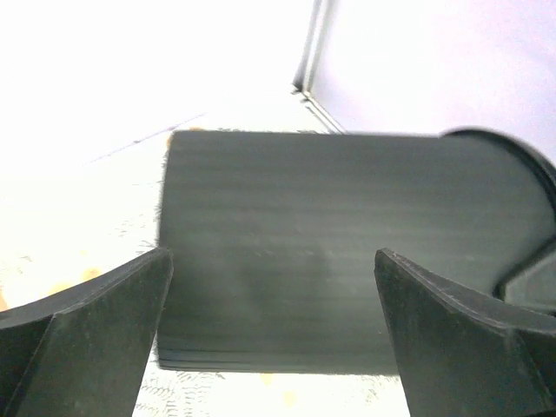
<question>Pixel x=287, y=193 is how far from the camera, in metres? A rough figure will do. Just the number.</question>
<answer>0.21</answer>
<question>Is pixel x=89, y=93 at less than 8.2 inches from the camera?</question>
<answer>no</answer>
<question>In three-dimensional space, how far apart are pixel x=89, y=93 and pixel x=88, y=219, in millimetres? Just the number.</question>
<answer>179</answer>
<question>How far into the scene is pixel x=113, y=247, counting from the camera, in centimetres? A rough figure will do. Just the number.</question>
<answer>48</answer>
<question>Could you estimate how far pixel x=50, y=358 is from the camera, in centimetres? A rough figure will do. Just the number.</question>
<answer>7</answer>
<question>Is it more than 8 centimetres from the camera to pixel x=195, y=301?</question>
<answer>yes</answer>
